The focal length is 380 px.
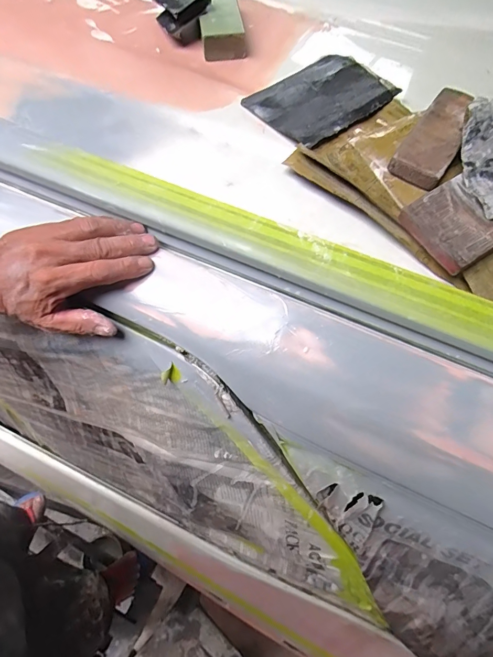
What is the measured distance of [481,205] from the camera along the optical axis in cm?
33.7

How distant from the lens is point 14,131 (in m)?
0.392

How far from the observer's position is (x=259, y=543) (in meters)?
0.573

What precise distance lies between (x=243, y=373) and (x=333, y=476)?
13.9cm

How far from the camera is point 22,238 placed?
350 mm

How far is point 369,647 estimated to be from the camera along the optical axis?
1.963 feet

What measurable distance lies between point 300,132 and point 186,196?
138 mm

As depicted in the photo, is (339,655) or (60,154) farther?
(339,655)

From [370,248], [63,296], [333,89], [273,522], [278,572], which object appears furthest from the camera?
[278,572]

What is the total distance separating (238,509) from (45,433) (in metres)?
0.390

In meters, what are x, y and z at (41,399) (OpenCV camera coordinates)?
(-0.294, 0.102, 0.541)

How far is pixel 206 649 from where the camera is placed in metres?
1.345

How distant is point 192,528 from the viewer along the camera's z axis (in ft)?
2.183

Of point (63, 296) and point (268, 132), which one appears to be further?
point (268, 132)

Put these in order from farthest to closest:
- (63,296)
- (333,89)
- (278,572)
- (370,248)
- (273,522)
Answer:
(278,572) > (273,522) > (333,89) > (370,248) > (63,296)

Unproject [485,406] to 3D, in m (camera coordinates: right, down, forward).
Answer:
(0.199, 0.065, 0.313)

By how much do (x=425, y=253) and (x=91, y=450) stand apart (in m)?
0.558

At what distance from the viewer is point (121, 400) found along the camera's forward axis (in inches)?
17.88

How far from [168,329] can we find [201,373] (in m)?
0.053

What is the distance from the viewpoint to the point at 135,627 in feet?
3.595

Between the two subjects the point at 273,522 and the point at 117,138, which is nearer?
the point at 117,138

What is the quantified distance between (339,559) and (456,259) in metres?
0.367

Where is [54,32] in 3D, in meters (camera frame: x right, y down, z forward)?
(-0.241, -0.374, 0.474)
